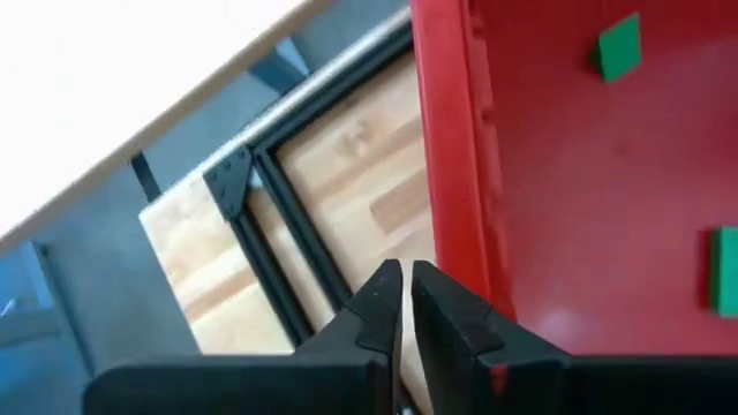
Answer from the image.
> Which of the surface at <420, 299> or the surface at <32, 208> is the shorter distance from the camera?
The surface at <420, 299>
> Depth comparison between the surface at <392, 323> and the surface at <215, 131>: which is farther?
The surface at <215, 131>
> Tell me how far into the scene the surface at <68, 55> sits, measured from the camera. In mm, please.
436 mm
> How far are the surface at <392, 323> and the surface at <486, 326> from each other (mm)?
17 mm
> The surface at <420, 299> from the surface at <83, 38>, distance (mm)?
536 mm
